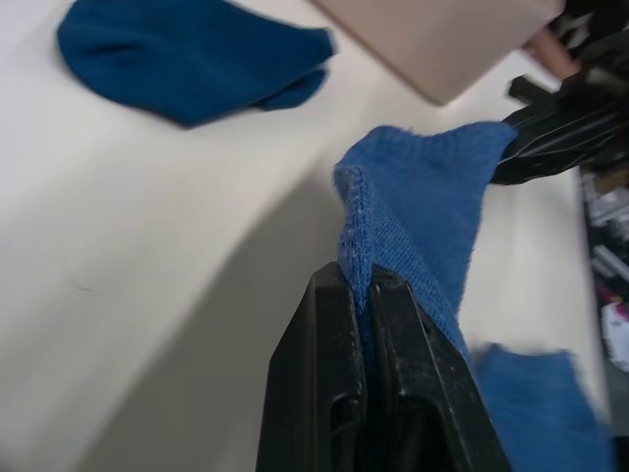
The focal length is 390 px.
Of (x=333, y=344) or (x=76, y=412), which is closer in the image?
(x=333, y=344)

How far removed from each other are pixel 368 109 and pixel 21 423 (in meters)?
0.257

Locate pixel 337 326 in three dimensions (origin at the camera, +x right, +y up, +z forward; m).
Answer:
(0.004, -0.015, 0.065)

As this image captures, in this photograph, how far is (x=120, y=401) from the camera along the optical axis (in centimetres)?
11.9

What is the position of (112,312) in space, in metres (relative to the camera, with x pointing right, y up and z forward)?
(-0.069, -0.026, 0.131)

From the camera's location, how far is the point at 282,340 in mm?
68

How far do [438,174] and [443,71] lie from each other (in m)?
0.197

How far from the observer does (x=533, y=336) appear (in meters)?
0.227

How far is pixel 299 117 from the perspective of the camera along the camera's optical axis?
23.8 cm

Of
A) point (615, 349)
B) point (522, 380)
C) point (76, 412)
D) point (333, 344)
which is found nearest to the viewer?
point (333, 344)

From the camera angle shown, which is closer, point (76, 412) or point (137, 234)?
point (76, 412)

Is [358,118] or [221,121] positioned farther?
[358,118]

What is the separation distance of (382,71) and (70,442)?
322mm

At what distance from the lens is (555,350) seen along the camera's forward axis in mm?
231

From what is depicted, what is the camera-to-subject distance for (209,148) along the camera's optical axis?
0.626 feet

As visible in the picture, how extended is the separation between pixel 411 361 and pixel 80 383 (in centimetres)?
10.7

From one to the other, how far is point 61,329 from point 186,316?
39 mm

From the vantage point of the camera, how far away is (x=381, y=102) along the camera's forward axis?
298 millimetres

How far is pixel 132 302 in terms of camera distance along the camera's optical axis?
136 mm

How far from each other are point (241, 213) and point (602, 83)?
0.176 meters

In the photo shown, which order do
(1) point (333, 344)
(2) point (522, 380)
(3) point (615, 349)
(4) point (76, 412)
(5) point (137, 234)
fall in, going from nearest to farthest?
(1) point (333, 344) → (4) point (76, 412) → (5) point (137, 234) → (2) point (522, 380) → (3) point (615, 349)

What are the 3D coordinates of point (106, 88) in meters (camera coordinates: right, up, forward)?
(-0.096, 0.067, 0.177)

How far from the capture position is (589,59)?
17.7 centimetres
